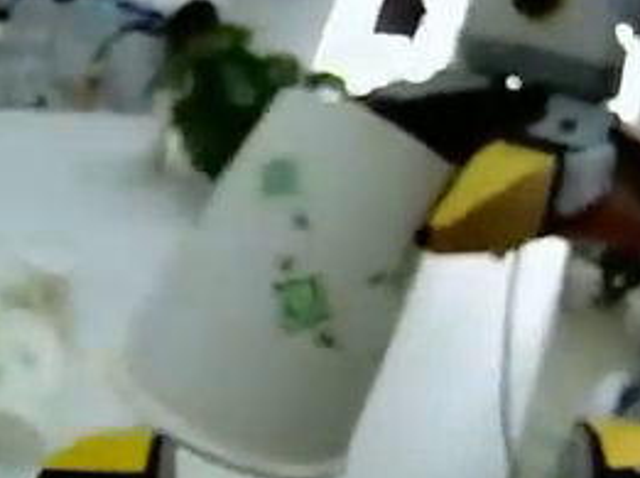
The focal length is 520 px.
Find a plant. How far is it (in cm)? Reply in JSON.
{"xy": [224, 82], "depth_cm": 76.5}
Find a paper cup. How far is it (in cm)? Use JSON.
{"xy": [256, 344], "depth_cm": 10.2}
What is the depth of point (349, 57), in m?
5.65
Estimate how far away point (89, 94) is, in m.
1.97
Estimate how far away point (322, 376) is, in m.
0.11
